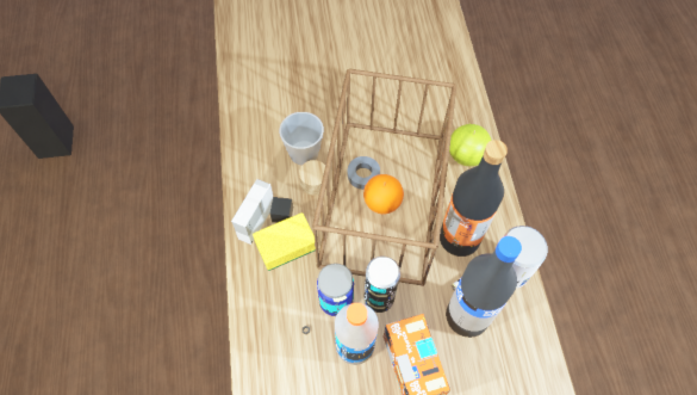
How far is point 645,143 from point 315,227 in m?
1.833

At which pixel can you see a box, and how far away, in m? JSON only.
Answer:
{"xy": [415, 362], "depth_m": 0.934}

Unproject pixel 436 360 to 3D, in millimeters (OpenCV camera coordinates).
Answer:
(136, 251, 935)

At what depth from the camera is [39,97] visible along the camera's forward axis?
2.053 m

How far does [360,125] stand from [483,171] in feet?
1.281

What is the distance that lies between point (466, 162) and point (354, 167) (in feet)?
0.692

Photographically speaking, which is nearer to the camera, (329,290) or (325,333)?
(329,290)

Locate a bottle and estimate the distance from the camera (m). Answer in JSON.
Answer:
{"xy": [484, 289], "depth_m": 0.852}

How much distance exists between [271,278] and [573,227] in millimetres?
1422

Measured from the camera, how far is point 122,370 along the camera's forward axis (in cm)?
190.9

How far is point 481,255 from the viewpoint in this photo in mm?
878

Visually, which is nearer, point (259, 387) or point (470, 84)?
point (259, 387)

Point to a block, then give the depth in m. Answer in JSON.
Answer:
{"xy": [281, 209], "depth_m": 1.100}

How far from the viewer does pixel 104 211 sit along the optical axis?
7.107 ft

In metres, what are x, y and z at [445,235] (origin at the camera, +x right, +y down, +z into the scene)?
(0.170, 0.067, 1.069)

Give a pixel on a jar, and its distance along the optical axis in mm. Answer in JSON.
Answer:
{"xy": [335, 288], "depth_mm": 955}

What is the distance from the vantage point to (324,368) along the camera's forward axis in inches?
39.49

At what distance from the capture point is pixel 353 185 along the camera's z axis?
116.1 cm

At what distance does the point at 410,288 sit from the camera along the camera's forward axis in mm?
1068

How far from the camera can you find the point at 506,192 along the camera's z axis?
115.8cm
